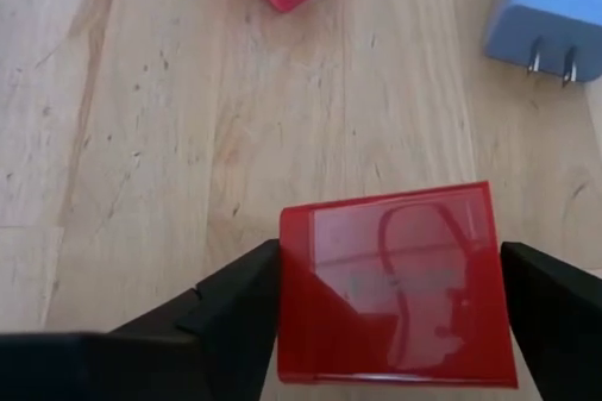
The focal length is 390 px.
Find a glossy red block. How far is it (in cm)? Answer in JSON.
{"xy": [388, 284], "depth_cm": 8.7}
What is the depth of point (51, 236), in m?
0.124
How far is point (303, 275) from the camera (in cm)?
9.3
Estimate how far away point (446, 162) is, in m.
0.137
